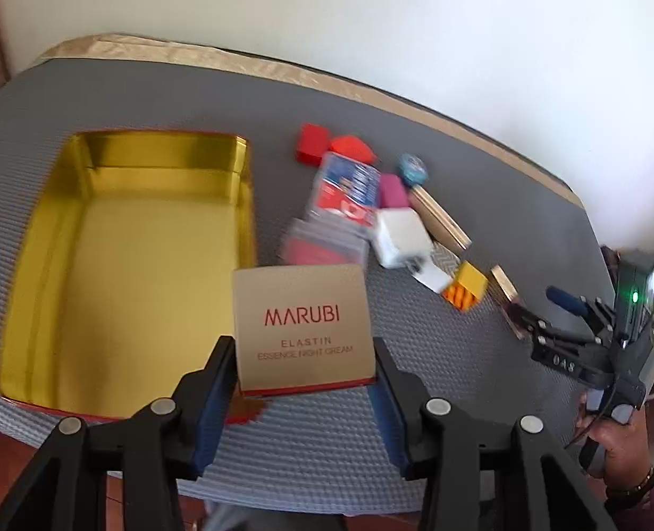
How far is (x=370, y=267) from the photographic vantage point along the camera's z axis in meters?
0.317

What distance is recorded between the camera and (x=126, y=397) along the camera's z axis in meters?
0.197

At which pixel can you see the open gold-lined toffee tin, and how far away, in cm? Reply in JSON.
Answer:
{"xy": [40, 262], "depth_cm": 18.0}

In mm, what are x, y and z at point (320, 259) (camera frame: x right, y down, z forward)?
(-6, -5, 282)

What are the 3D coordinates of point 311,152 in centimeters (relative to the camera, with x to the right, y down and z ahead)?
(-1.6, -12.7, 35.0)

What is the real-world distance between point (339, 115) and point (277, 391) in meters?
0.415

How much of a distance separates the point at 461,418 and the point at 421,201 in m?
0.311

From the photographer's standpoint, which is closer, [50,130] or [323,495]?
[323,495]

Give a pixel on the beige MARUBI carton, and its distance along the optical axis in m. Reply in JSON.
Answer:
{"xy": [302, 328], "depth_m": 0.101}

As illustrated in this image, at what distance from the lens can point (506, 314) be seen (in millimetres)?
345

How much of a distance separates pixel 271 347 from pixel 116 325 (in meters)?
0.193

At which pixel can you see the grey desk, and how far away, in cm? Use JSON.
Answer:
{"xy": [491, 399], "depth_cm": 28.8}

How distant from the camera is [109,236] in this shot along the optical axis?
9.67 inches

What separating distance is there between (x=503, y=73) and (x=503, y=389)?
532 mm

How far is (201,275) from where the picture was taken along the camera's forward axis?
0.262 m

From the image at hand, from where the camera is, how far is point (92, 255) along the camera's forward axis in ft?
0.763

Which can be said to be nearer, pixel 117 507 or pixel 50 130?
pixel 50 130

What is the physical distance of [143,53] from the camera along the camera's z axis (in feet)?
1.265

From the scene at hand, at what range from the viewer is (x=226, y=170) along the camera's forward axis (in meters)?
0.296

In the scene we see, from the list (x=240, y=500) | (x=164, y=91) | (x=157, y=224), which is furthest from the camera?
(x=164, y=91)
